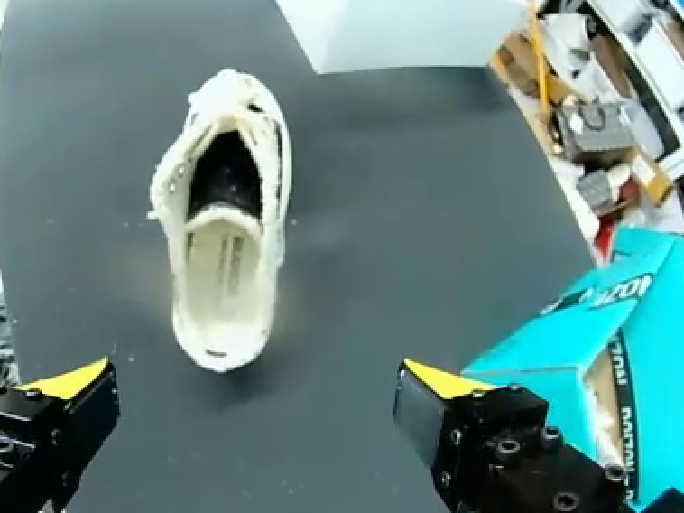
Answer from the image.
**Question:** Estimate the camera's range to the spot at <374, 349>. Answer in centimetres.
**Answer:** around 33.6 cm

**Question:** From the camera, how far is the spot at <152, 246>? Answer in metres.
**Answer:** around 0.298 m

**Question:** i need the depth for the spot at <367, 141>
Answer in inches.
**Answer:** around 15.6 in

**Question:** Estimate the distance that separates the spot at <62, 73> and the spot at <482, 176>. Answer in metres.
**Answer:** around 0.516 m

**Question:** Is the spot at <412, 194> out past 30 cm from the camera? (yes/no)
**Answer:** yes

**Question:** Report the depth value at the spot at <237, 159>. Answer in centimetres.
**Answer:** around 27.5 cm

